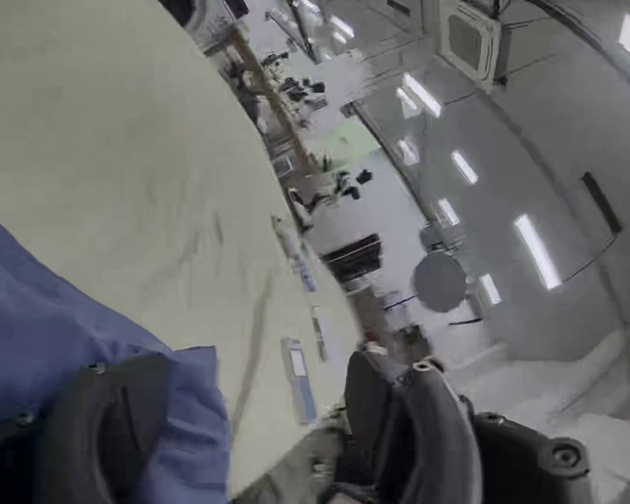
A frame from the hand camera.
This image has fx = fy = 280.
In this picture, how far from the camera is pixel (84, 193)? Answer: 15.8 centimeters
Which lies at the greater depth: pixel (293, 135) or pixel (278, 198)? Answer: Pixel (293, 135)
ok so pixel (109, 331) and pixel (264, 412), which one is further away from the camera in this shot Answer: Pixel (264, 412)
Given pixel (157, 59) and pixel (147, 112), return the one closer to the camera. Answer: Pixel (147, 112)
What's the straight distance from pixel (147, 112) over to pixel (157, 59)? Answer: 20.3 centimeters
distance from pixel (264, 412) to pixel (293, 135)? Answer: 199.6 centimeters
